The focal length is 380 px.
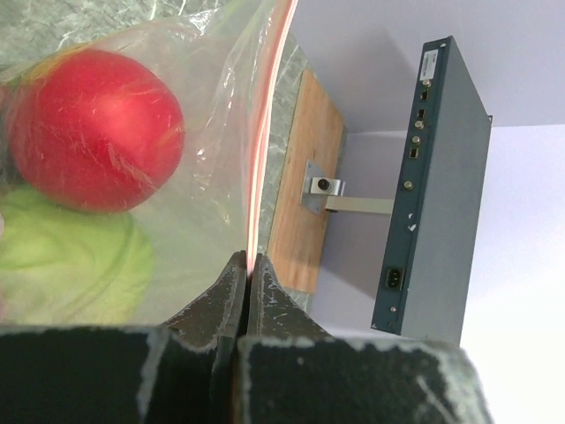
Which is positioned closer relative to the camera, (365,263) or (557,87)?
(557,87)

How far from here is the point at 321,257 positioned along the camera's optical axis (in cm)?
94.7

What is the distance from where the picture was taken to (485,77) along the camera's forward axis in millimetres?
740

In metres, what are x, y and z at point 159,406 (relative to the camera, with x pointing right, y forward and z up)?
(-0.012, 0.035, -0.018)

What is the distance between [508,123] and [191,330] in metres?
0.963

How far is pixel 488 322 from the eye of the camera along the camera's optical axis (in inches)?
29.30

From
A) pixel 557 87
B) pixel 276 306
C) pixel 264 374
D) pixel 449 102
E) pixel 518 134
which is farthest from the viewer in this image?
pixel 518 134

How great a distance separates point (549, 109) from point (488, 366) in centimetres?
52.3

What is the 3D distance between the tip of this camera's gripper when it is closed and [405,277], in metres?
0.397

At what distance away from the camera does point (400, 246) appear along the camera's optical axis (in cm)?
51.9

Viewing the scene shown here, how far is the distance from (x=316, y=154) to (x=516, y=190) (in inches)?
16.70

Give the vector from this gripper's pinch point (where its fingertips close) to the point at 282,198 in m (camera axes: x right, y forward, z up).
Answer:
(0.011, 0.592, 0.045)

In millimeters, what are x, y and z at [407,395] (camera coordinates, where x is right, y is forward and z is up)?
(10, 31, -15)

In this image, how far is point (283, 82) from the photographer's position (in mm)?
730

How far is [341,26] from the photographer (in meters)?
0.704

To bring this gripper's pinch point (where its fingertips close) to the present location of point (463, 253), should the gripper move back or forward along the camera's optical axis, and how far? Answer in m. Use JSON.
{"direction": "forward", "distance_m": 0.522}

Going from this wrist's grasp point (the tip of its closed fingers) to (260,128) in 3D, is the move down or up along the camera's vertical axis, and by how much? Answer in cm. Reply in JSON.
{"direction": "up", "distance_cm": 4.8}

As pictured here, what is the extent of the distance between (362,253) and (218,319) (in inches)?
33.47

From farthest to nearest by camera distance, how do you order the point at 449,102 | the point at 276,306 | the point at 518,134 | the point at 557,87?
the point at 518,134 > the point at 557,87 > the point at 449,102 > the point at 276,306

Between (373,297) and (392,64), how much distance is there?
49.3 centimetres

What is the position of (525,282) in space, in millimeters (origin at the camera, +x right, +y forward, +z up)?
(467, 740, -135)

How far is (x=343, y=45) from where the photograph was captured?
2.447 feet

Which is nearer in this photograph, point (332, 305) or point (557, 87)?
point (557, 87)

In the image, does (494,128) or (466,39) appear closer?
(466,39)

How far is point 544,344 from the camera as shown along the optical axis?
0.694m

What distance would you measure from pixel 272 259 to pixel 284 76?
34.8cm

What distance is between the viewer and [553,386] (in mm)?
668
